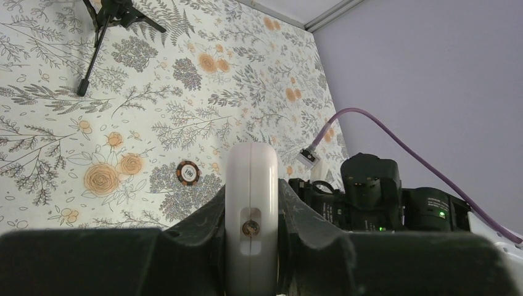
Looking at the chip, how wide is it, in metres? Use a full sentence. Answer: To grasp the chip, the gripper must open about 0.039m.
